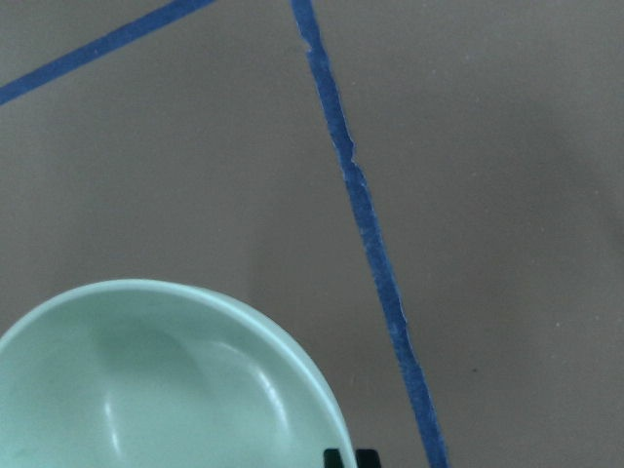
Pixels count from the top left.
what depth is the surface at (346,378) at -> 21.9 cm
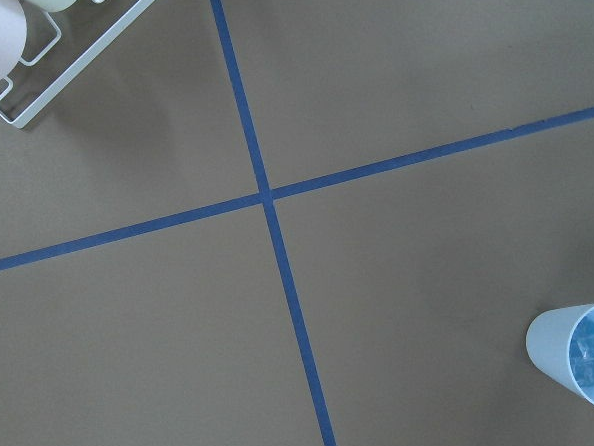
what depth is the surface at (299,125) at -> 43.2 cm
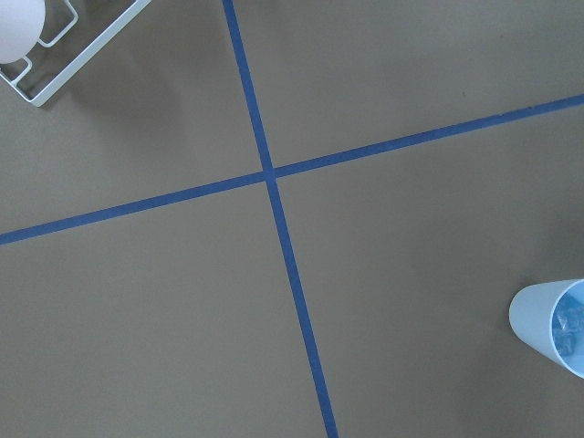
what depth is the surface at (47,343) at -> 40.0 cm
